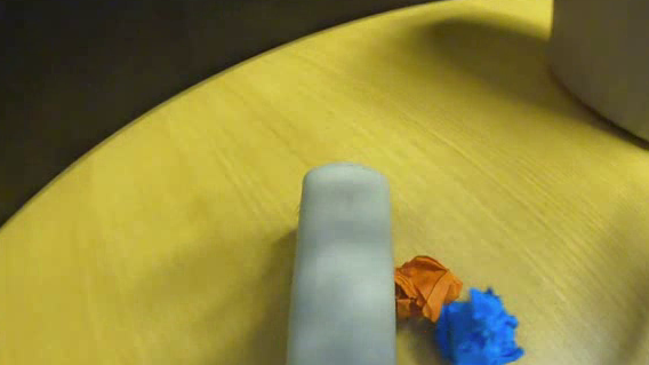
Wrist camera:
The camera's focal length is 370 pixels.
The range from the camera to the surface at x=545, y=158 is 20.7 centimeters.
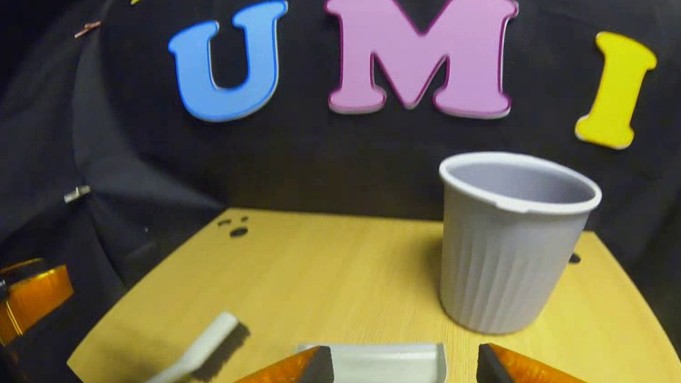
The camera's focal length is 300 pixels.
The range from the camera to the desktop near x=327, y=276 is 56.0 centimeters.
